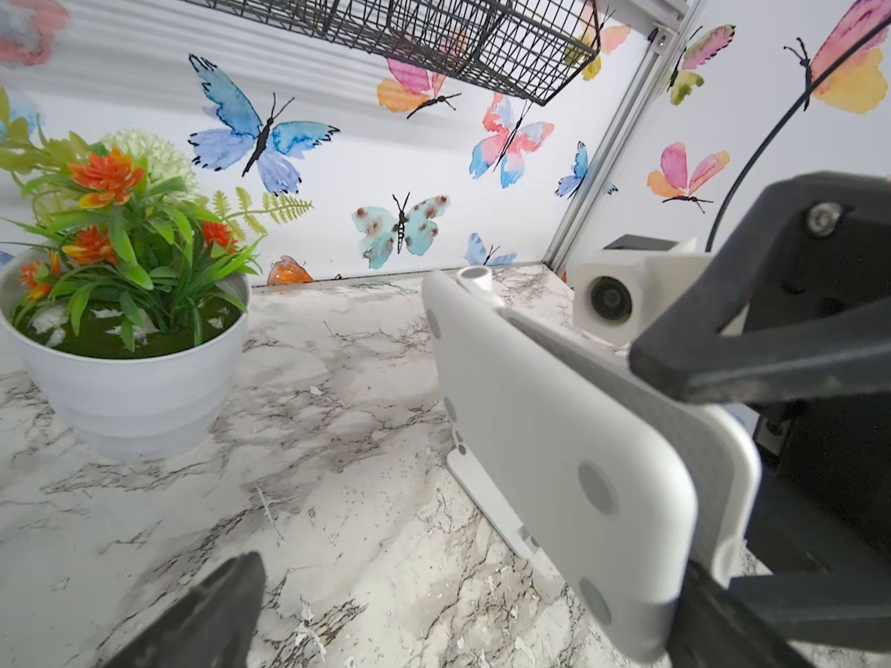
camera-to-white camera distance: 15.9 cm.
